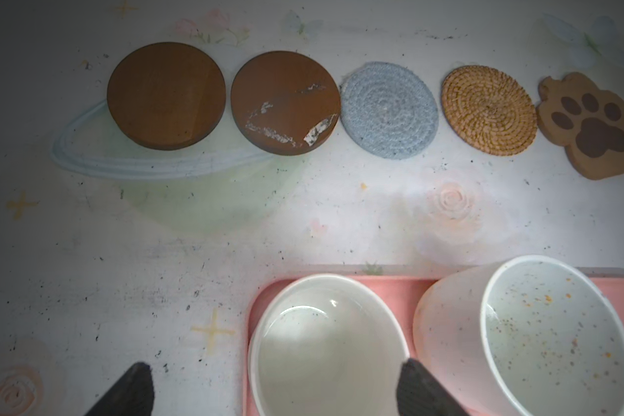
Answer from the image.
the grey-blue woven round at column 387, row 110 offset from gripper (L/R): Right 12 cm
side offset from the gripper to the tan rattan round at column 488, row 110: Right 23 cm
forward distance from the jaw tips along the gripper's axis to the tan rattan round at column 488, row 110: 29 cm
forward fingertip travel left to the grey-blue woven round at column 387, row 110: 28 cm
